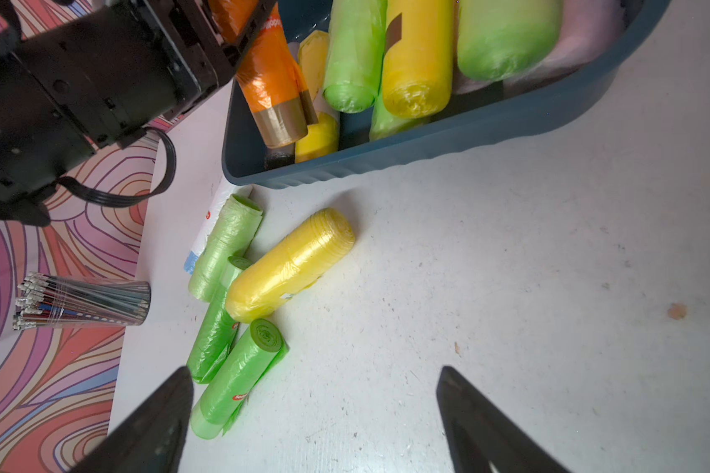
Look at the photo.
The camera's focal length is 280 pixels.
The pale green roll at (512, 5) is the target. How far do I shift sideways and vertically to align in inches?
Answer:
4.1 inches right and 4.6 inches up
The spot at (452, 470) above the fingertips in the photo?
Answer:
no
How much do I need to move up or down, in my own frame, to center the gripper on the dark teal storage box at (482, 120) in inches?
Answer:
2.6 inches up
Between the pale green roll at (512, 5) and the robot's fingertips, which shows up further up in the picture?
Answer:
the pale green roll at (512, 5)
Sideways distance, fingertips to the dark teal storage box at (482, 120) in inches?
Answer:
3.7 inches right
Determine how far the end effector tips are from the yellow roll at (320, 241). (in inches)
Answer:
about 6.6 inches
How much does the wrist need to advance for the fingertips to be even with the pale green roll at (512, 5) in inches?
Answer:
about 4.6 inches
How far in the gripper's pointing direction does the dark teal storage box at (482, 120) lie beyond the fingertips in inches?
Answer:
about 4.1 inches
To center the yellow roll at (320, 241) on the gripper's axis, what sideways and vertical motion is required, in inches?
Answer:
0.2 inches right and 1.6 inches down
